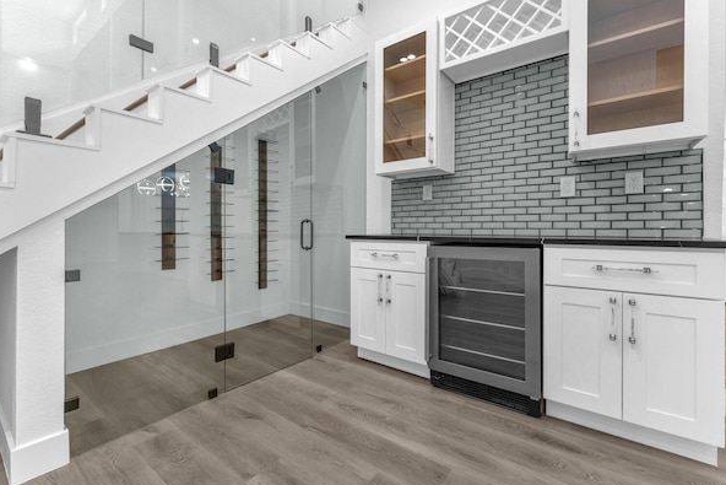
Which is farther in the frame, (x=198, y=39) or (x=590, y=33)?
(x=198, y=39)

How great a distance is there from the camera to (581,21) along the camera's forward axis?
201 cm

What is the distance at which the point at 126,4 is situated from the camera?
2.23 m

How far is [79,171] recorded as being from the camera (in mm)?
1535

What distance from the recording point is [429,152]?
2.64m

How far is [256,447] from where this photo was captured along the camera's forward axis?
1.66 meters

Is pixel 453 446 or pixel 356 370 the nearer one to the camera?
pixel 453 446

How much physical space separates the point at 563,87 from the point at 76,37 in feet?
9.98

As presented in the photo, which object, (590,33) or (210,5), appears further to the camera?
(210,5)

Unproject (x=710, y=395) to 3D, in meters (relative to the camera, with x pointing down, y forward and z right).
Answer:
(0.65, 1.52, 1.46)

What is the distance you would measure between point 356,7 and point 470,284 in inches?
115

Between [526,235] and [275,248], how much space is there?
1.80 meters

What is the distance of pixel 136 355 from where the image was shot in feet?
6.15

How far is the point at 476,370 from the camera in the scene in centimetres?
212

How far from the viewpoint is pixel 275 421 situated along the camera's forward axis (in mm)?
1878

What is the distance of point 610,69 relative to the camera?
6.56 ft

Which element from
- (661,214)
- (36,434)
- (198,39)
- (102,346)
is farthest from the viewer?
(198,39)

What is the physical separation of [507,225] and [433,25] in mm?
1562

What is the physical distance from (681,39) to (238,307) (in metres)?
2.87

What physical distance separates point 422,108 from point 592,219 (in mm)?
1407

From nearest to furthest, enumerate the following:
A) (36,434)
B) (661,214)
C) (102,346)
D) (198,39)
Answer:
(36,434) → (102,346) → (661,214) → (198,39)

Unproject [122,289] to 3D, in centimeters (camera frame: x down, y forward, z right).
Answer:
(24, 180, -124)

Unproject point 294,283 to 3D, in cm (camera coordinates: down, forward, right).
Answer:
(32, 276, -53)
